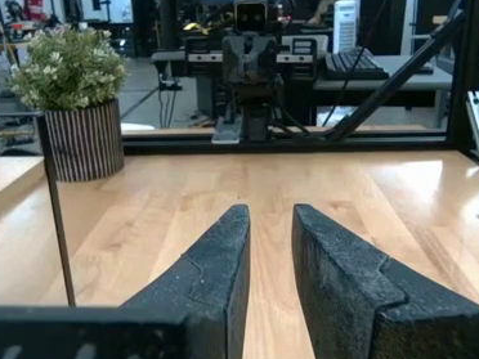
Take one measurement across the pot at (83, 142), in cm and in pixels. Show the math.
True span ~ 11.5 cm
Edges: (81, 110), (93, 179)
Span in pixels = sqrt((93 - 81)**2 + (179 - 110)**2) = 70 px
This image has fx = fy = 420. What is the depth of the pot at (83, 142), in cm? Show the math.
Depth = focal length * true span / span in pixels = 420 * 11.5 / 70 = 69.0 cm
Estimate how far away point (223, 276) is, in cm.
6.8
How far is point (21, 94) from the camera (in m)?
0.621
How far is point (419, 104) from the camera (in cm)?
108.5
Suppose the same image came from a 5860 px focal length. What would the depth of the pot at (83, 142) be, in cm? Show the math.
Depth = focal length * true span / span in pixels = 5860 * 11.5 / 70 = 962.7 cm
